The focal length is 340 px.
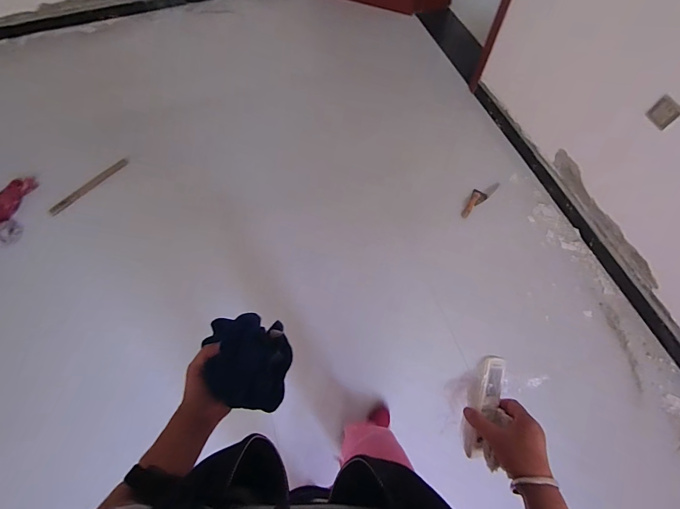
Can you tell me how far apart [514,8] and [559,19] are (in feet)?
0.777

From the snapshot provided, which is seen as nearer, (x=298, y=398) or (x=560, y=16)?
(x=298, y=398)

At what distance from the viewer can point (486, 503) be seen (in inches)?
42.85

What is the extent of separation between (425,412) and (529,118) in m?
1.601

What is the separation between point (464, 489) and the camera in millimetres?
1141

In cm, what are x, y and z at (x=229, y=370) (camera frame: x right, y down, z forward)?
(-14.7, 15.4, 45.6)

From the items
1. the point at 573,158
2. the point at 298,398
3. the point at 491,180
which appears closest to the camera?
the point at 298,398

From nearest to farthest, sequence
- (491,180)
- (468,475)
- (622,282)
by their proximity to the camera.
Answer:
(468,475), (622,282), (491,180)

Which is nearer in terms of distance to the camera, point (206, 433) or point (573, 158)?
point (206, 433)

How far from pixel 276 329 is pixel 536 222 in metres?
1.610

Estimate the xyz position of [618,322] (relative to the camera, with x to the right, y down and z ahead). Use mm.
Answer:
(1244, 303, 1528)

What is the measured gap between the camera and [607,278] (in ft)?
5.169

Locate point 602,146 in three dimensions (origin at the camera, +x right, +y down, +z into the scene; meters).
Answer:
(1.194, -0.491, 1.553)

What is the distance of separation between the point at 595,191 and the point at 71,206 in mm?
2668

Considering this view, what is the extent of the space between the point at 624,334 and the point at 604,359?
14.3 cm

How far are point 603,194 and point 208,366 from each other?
1.814 m

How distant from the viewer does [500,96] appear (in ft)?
6.418

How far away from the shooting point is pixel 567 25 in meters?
1.554

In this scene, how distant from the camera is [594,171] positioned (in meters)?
1.599

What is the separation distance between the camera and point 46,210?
5.936 feet

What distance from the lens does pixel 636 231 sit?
1469 millimetres

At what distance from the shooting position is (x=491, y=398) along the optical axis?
52.5 centimetres
